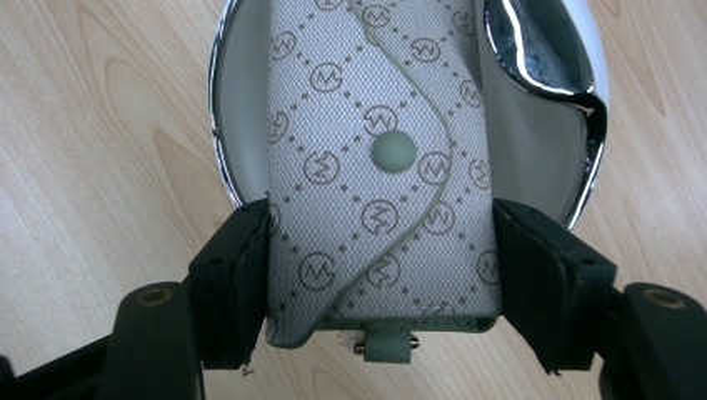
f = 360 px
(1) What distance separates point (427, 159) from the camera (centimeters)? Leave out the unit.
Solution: 8.6
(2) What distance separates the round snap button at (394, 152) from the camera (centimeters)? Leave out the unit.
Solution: 8.5
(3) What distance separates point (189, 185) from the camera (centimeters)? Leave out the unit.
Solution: 18.9
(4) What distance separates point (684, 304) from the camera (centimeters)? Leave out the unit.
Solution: 6.2
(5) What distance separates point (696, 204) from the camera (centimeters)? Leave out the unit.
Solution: 24.3
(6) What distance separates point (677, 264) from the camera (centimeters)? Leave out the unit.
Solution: 24.2
